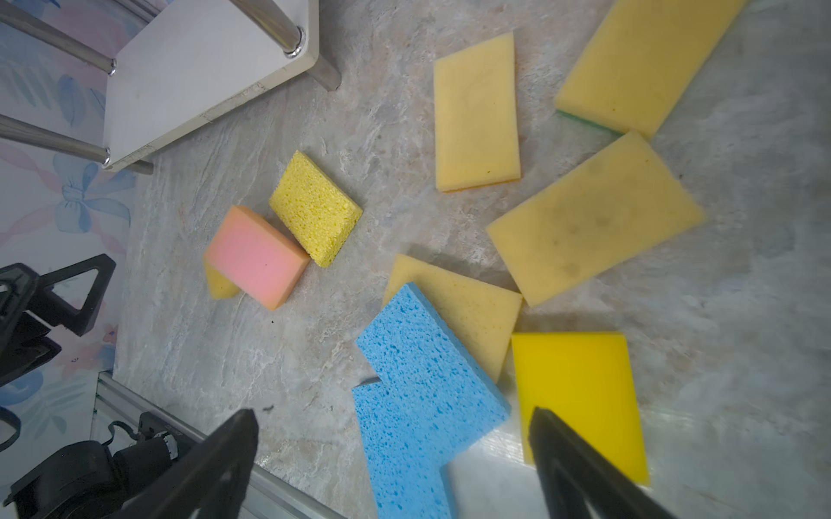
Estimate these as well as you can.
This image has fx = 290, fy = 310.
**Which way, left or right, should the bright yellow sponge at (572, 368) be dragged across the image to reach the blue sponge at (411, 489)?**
left

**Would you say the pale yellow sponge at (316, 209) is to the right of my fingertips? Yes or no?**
no

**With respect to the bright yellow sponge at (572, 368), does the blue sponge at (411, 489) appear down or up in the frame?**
down

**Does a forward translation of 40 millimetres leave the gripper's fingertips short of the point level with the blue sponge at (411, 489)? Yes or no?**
yes

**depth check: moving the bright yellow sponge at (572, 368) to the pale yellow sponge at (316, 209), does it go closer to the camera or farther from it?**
farther

